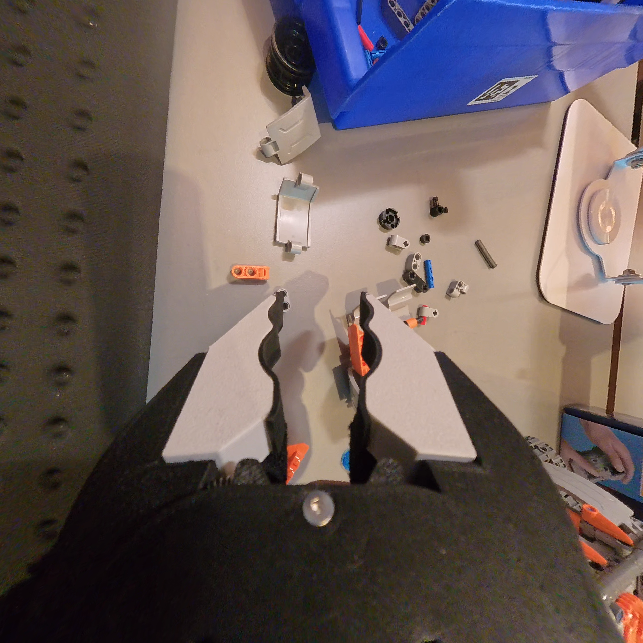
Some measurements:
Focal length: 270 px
the surface at [479, 338] camera range: 0.256 m
estimated 3D distance, the black tyre at [289, 55] to the pale table at [215, 174]: 0.084 m
the pale table at [215, 174] depth: 0.164 m
further back: the white board at [568, 174] or the black tyre at [289, 55]: the white board
the orange beam at [251, 271] distance from viewpoint: 0.173 m
camera-to-surface at [315, 184] distance: 0.189 m
the white board at [568, 174] to the surface at [479, 338] straight line: 0.213 m
greater camera distance (the surface at [235, 50], the surface at [4, 292]): the surface at [235, 50]
